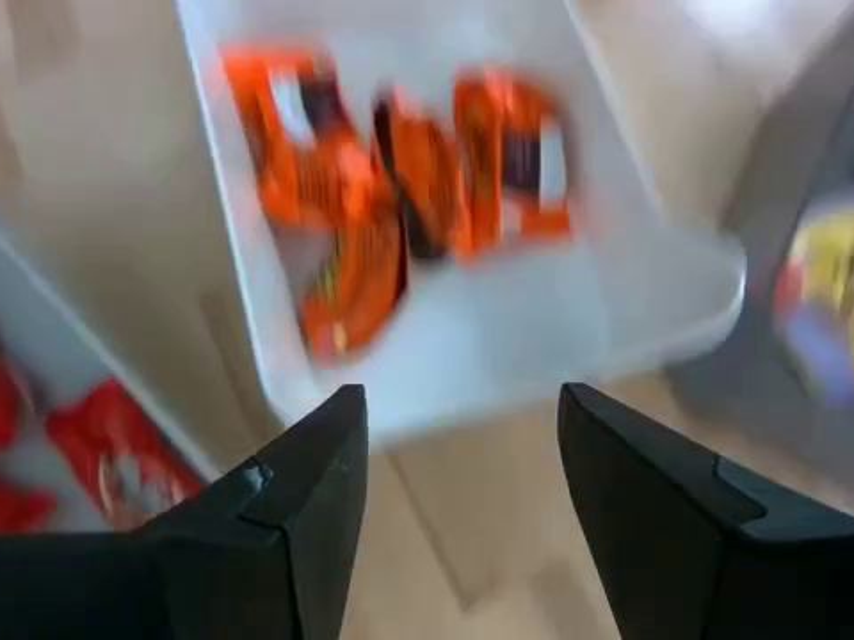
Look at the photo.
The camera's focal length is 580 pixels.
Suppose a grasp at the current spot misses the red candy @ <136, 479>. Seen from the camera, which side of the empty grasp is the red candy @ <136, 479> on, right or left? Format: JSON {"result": "left"}
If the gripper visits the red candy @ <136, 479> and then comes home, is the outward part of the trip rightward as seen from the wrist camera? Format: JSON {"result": "no"}
